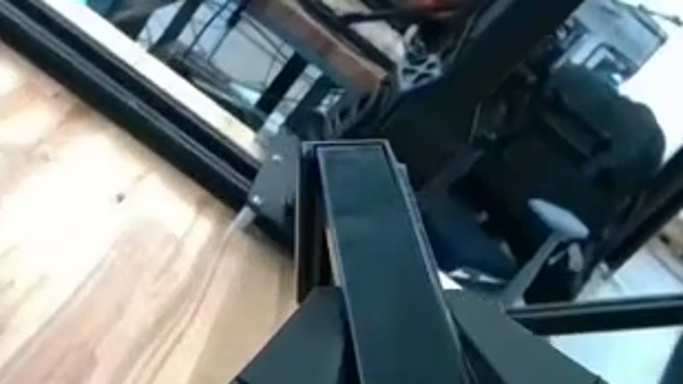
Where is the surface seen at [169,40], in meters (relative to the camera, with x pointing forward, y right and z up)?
(2.277, -0.550, 0.480)

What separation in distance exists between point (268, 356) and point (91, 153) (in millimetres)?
436

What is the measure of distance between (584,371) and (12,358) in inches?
11.31

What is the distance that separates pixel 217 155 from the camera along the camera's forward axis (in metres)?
0.587

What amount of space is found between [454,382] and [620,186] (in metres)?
1.672

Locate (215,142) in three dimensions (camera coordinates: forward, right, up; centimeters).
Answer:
(59.5, -10.5, 4.1)

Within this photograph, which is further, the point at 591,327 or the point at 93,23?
the point at 93,23

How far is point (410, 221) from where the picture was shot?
10.3 cm

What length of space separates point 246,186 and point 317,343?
0.483m

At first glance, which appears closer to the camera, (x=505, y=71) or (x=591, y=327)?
(x=505, y=71)

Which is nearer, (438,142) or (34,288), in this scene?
(34,288)

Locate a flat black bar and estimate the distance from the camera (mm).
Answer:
[385, 305], 89 mm

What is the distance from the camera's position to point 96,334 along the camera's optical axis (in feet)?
1.150

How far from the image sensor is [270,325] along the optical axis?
18.30 inches

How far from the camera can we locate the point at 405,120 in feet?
1.651

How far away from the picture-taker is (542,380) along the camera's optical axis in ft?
0.248

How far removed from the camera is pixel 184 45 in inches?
92.80

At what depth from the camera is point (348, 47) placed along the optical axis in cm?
143.6
